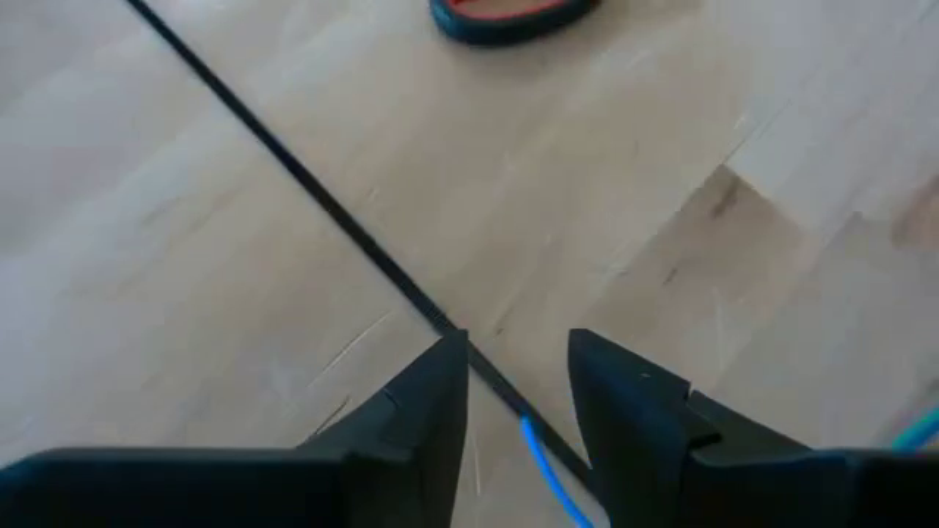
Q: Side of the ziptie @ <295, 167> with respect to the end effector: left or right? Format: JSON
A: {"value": "left"}
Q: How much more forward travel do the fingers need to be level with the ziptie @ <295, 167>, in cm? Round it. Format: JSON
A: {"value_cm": 5}
